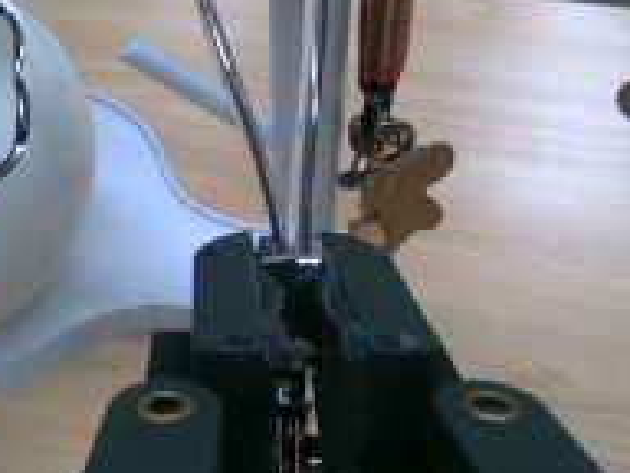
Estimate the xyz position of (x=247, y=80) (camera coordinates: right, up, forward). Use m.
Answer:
(-0.035, 0.079, 0.362)

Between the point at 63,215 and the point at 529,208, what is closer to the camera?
the point at 63,215

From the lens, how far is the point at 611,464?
0.23 meters

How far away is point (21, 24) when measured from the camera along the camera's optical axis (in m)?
0.20

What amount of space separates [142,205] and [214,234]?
0.112 ft

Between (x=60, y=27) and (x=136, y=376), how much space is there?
0.790 ft

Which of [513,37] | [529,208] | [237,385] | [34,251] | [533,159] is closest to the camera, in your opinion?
[237,385]

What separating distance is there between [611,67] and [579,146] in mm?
67

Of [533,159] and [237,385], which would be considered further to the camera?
[533,159]

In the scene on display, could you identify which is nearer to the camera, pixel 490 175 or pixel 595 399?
pixel 595 399

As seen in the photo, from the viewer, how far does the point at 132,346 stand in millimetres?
251

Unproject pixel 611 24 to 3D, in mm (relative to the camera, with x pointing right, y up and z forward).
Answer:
(154, 111, 397)

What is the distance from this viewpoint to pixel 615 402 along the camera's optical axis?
243 millimetres

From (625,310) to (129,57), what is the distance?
0.19m

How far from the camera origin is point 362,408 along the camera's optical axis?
0.08 metres

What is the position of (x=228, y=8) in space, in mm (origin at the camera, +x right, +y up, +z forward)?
(-51, 130, 408)

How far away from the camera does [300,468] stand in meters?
0.09

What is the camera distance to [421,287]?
0.899 feet

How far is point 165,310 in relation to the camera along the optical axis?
0.25m

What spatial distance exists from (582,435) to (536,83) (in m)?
0.19

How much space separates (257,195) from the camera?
306mm

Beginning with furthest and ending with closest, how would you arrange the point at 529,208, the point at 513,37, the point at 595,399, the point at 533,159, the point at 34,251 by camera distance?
the point at 513,37 → the point at 533,159 → the point at 529,208 → the point at 595,399 → the point at 34,251
